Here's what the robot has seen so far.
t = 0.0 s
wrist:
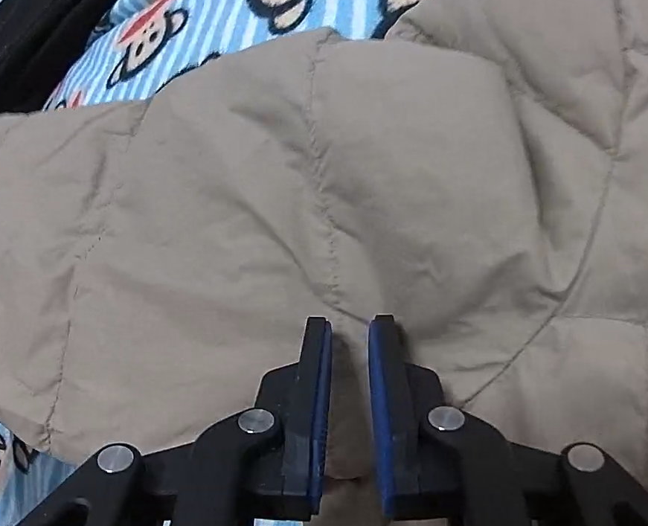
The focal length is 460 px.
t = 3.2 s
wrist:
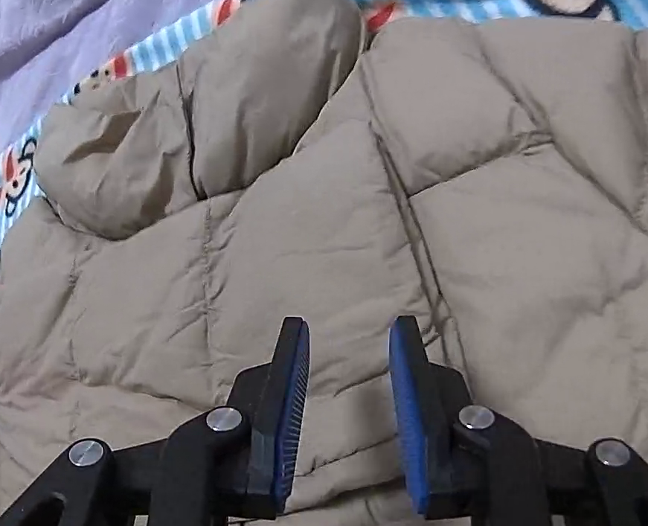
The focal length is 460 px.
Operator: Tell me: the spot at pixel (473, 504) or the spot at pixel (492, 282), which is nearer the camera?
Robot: Pretty sure it's the spot at pixel (473, 504).
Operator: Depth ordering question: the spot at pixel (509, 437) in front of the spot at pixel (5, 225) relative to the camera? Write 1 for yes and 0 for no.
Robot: 1
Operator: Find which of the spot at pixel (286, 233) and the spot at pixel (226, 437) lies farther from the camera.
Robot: The spot at pixel (286, 233) sits farther back.
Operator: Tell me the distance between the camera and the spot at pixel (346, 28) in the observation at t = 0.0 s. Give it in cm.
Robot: Around 17.8 cm.
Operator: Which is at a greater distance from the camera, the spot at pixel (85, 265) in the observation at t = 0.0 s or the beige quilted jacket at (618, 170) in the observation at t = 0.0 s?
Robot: the spot at pixel (85, 265) in the observation at t = 0.0 s
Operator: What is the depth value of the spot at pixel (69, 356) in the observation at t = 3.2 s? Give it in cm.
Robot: Depth: 21.6 cm.
